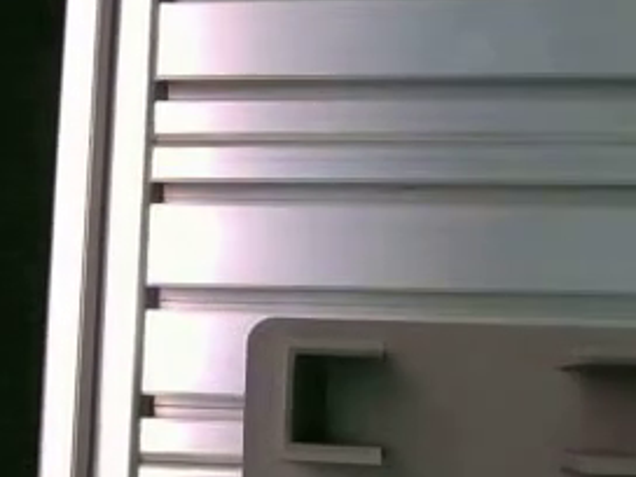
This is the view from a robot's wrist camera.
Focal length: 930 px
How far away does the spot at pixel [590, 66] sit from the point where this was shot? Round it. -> 35cm.
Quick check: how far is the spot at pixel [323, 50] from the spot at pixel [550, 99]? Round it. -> 9cm.
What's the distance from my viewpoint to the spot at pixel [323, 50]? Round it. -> 35cm.
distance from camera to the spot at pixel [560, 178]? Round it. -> 35cm.
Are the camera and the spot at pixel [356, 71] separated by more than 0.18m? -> Yes.
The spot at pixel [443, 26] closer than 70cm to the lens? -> Yes.
